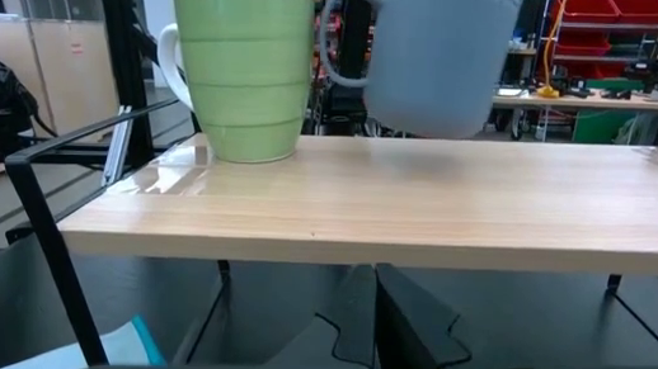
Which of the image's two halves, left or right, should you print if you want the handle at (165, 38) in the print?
Left.
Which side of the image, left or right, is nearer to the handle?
Left.
